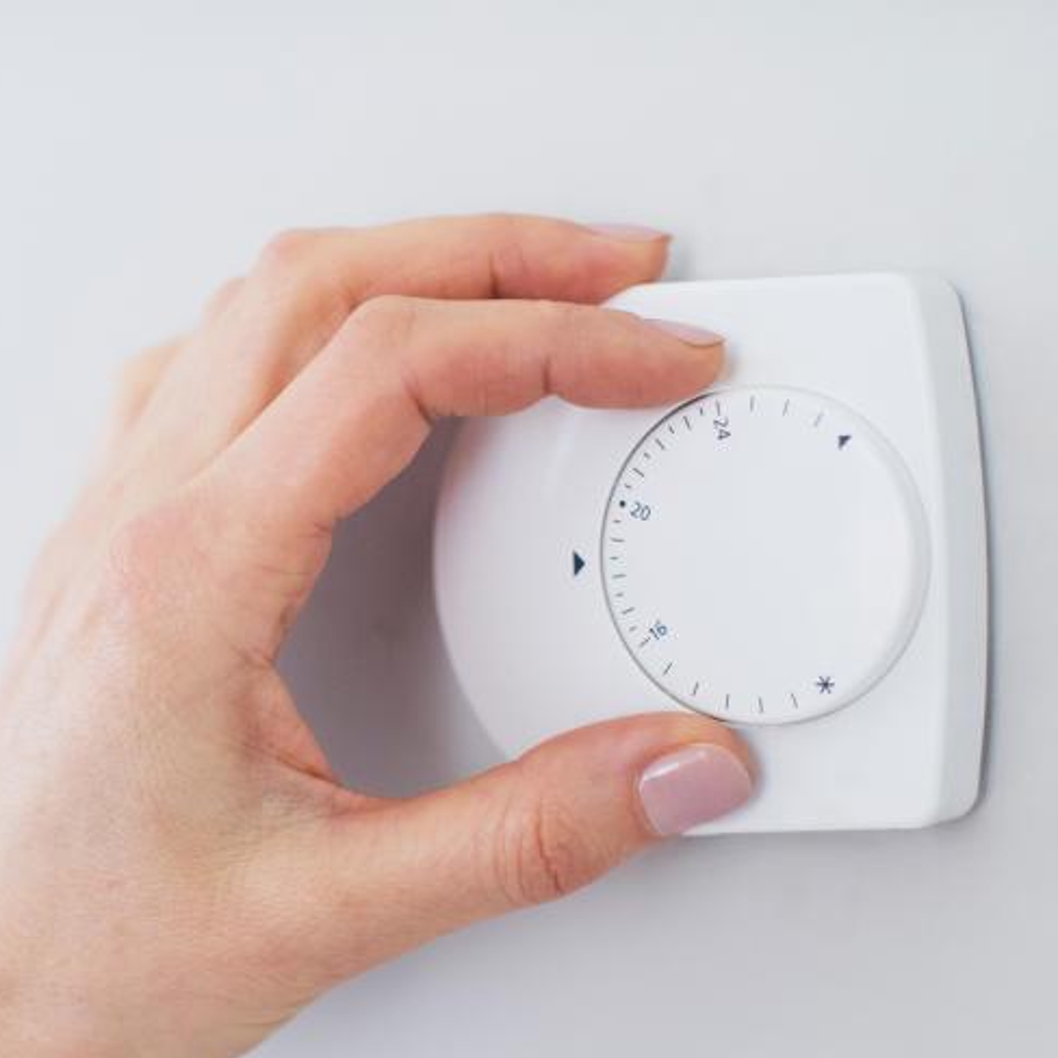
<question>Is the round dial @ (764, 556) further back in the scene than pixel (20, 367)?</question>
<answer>no</answer>
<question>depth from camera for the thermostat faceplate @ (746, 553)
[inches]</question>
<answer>around 12.9 inches</answer>
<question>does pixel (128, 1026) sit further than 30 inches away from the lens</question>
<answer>no</answer>
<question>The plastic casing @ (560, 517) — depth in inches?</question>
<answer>around 13.4 inches</answer>
